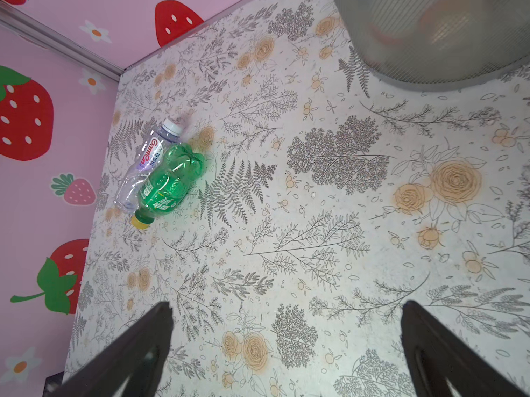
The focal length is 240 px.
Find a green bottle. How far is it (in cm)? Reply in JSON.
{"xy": [168, 183], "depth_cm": 36.6}
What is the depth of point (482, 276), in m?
0.201
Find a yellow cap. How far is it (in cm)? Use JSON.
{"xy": [135, 223], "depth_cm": 40.3}
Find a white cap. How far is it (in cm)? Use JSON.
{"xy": [170, 127], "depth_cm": 41.3}
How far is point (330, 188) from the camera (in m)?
0.284
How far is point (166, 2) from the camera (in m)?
0.487
